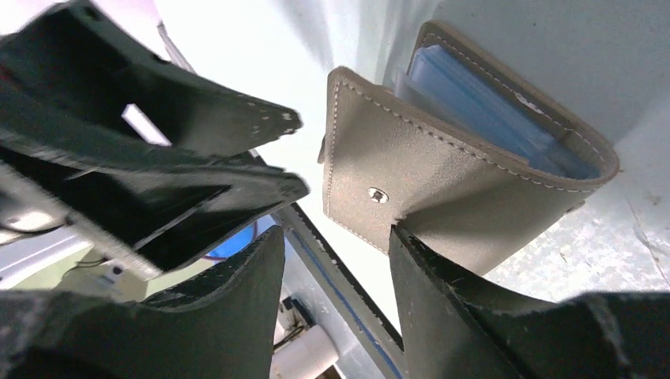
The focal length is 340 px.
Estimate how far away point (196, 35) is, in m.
0.403
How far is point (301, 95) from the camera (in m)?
0.236
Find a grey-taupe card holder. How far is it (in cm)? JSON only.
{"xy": [417, 175], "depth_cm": 11.2}
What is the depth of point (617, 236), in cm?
9.9
